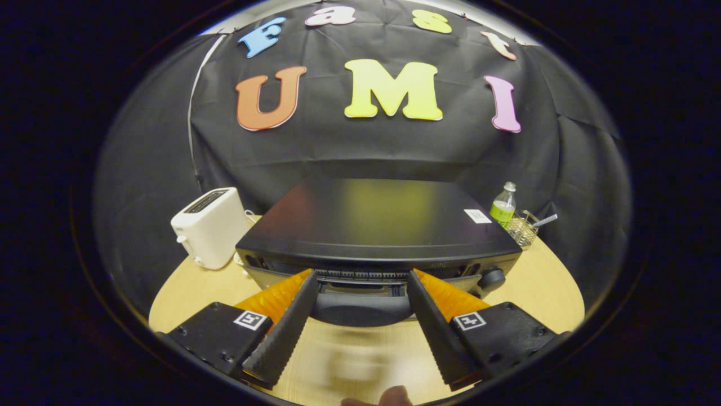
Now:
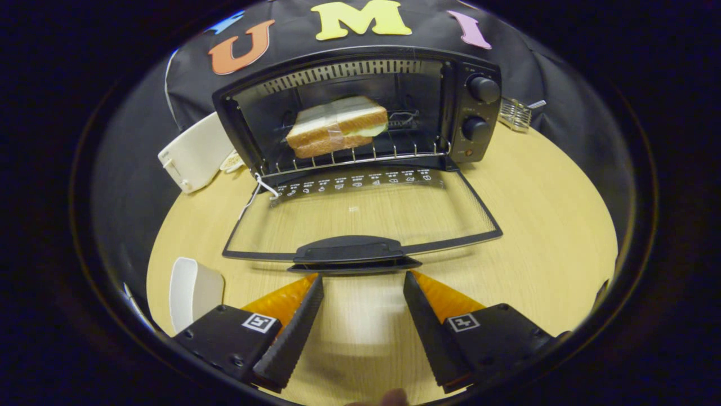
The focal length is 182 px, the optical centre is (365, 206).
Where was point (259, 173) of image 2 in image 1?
hidden
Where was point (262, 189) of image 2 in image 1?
hidden
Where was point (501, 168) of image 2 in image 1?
hidden
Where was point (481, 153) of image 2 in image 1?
hidden
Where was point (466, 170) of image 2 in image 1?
hidden
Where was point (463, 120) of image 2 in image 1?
hidden
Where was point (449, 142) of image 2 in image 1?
hidden
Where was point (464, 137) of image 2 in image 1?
hidden
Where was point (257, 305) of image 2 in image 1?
on the gripper
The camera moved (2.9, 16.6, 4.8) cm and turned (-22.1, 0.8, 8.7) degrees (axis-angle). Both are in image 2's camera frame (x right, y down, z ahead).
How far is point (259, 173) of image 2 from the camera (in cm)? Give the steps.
Match in image 1: hidden, so can't triangulate
Estimated depth: about 23.1 cm
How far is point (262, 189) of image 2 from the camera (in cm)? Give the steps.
Match in image 1: hidden, so can't triangulate
Estimated depth: about 24.2 cm
